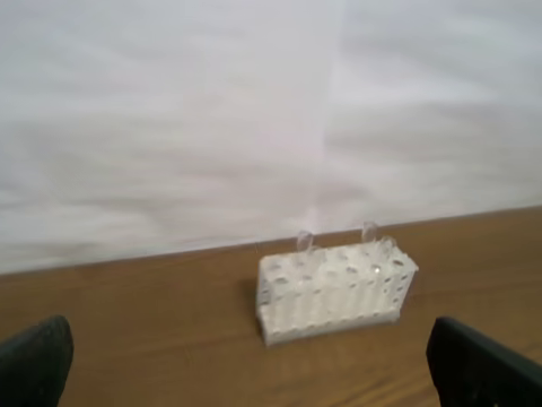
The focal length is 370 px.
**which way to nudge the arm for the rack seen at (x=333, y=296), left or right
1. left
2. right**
2

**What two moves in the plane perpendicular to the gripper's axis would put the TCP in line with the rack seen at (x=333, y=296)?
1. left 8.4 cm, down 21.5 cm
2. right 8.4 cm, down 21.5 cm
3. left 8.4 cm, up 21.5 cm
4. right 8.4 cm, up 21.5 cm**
2

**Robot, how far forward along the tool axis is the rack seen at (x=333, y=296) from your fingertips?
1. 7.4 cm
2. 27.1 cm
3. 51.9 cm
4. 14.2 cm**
2

